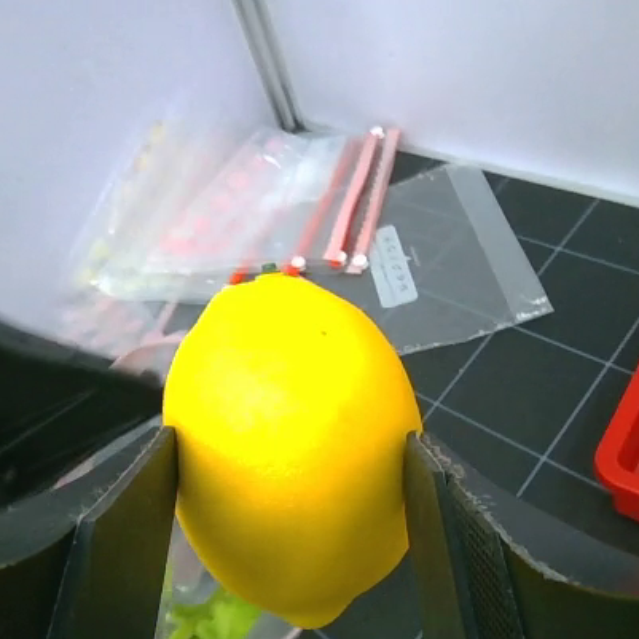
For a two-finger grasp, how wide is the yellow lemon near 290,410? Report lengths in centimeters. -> approx. 5.1 cm
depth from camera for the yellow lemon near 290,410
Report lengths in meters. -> approx. 0.133 m
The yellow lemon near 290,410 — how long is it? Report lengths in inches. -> approx. 3.1 in
